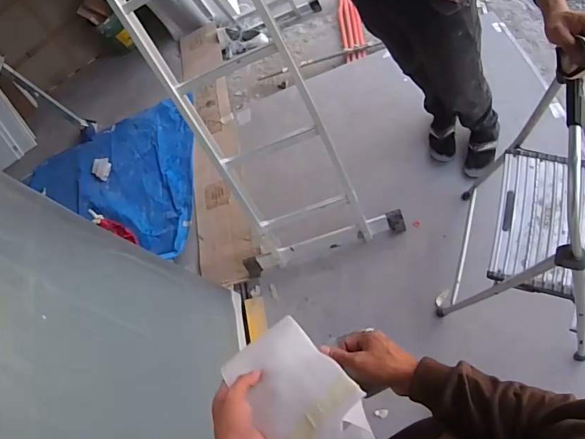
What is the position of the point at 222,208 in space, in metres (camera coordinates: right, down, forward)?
(-0.294, -0.046, 1.789)

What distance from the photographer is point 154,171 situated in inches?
80.31

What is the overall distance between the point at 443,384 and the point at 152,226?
165.8 centimetres

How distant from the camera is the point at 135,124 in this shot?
2.268 metres

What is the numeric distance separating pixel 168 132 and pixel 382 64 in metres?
1.123

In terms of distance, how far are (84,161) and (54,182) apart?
25.1 centimetres

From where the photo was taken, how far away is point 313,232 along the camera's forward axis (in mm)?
1540

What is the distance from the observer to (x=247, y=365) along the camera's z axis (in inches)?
21.81

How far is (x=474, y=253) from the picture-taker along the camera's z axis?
1255 millimetres

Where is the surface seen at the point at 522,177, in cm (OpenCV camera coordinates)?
(56.6, -9.9, 94.2)

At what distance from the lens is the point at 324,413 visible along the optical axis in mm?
444

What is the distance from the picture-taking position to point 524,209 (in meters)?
0.914

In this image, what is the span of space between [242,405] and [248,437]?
41 millimetres

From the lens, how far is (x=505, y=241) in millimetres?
914

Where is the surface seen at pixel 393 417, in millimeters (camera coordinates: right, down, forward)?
(346, 642, 1274)

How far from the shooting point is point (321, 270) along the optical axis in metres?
1.553
